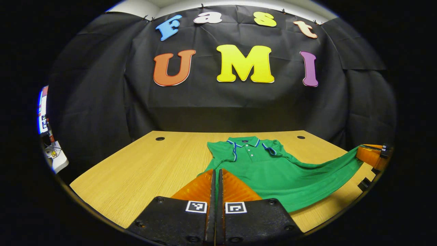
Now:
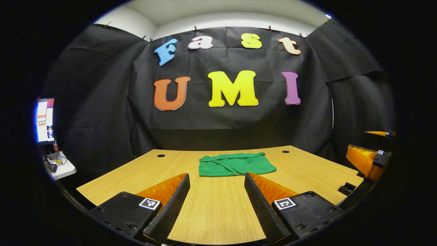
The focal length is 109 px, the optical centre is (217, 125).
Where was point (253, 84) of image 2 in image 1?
[269, 60]
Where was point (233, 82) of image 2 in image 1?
[245, 56]
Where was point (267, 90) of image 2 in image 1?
[283, 68]
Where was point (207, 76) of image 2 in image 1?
[216, 48]
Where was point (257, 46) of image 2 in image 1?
[271, 25]
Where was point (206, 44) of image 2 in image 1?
[214, 19]
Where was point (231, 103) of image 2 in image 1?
[243, 78]
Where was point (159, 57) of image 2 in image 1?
[161, 32]
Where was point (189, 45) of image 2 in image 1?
[195, 20]
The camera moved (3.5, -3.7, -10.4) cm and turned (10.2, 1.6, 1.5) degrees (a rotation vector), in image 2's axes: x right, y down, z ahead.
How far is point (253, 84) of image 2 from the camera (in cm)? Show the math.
Match in image 1: (269, 60)
Lens distortion: too large to triangulate
Estimated depth ≈ 70.5 cm
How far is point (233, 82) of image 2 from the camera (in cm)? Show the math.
Match in image 1: (245, 56)
Lens distortion: too large to triangulate
Estimated depth ≈ 70.3 cm
